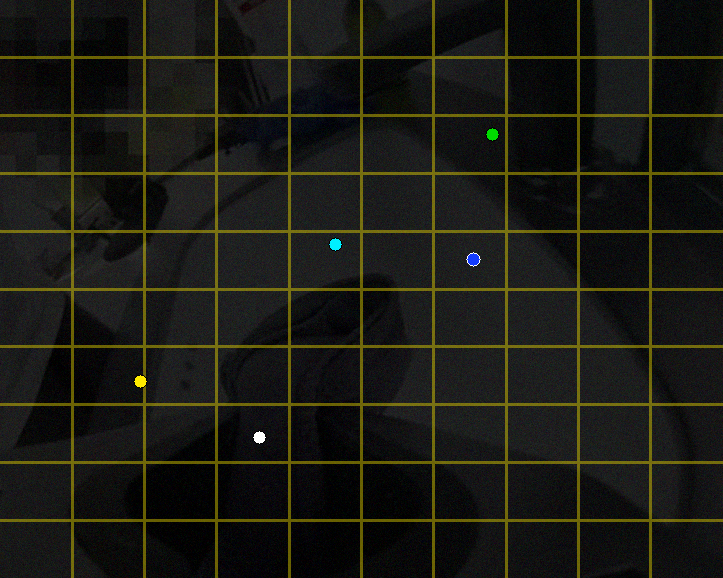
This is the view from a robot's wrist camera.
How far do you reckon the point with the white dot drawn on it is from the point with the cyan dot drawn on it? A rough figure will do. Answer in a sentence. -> That's roughly 183mm.
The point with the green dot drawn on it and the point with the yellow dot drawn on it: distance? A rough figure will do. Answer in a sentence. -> It's about 388mm.
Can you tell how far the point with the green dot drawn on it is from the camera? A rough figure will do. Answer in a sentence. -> The camera is 238mm from the point with the green dot drawn on it.
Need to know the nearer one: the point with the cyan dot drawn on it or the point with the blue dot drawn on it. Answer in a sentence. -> The point with the blue dot drawn on it sits closer.
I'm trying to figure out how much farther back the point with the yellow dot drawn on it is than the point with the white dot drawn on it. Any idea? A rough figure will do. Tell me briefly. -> Roughly 116mm farther from the camera.
